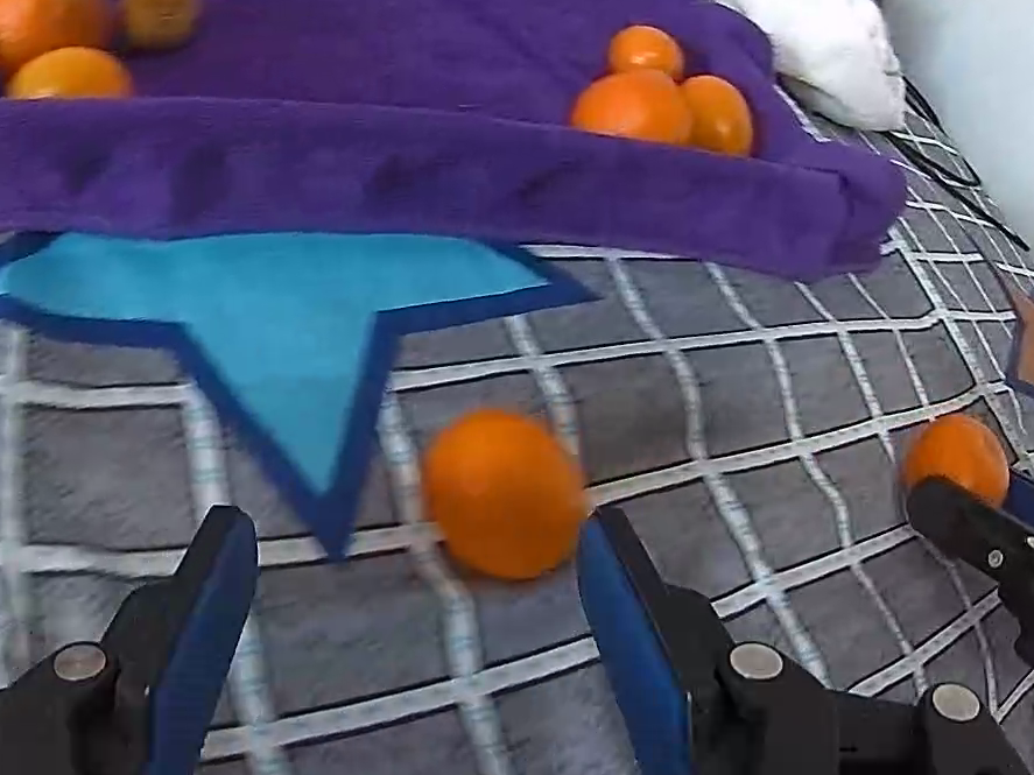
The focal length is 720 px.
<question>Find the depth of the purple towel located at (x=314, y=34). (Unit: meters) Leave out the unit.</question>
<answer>0.239</answer>
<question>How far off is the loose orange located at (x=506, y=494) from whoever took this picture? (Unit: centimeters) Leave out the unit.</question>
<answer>13.4</answer>
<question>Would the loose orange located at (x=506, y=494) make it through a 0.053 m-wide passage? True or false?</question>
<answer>True</answer>
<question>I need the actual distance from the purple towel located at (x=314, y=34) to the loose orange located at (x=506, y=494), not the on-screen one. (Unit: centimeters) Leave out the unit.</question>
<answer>18.3</answer>
